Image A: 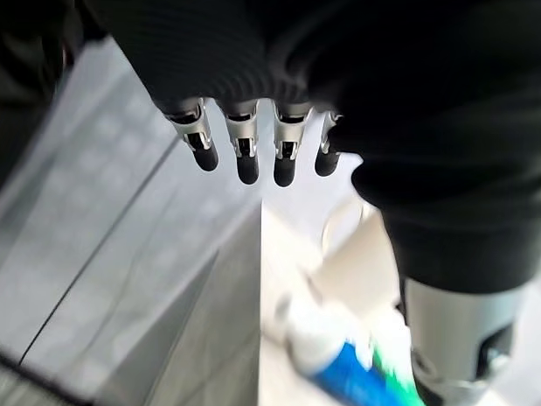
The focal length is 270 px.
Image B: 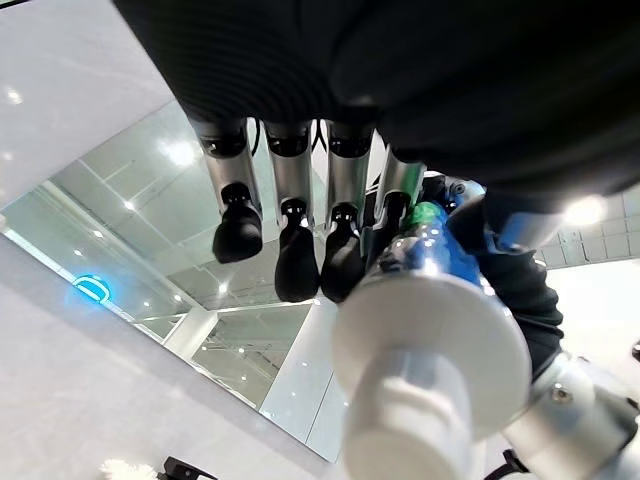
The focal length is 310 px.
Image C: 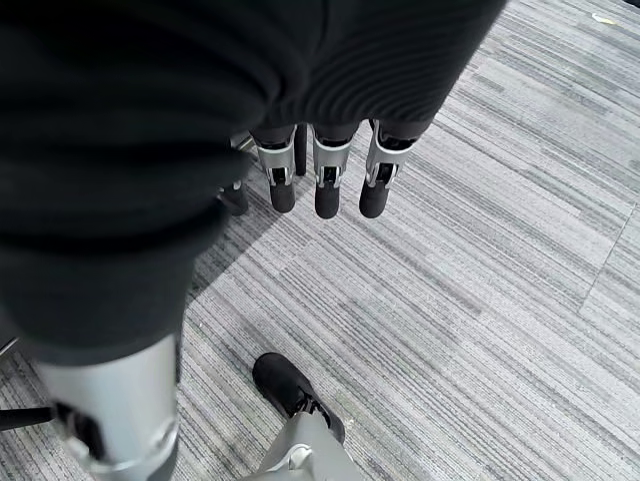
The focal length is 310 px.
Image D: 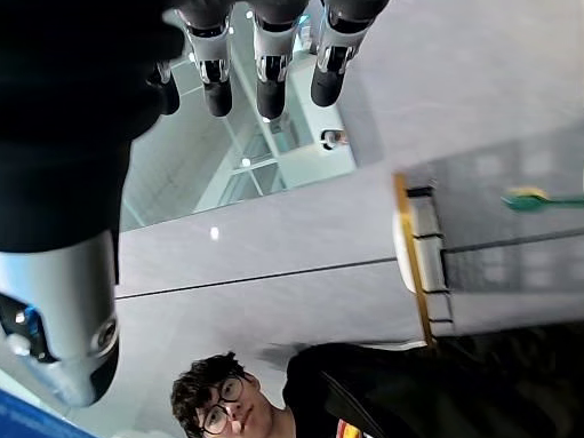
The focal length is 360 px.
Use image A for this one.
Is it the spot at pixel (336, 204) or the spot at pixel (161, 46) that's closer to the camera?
The spot at pixel (161, 46).
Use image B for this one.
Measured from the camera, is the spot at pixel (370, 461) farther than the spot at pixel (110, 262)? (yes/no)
No.
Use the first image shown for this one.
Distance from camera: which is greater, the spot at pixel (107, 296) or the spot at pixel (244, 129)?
The spot at pixel (107, 296).
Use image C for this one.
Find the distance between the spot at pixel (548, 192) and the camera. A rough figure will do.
659 millimeters.
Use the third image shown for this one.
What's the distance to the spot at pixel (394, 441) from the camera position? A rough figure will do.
500 millimeters.
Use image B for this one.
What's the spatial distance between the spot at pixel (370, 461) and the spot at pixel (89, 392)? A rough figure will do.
545 millimeters.
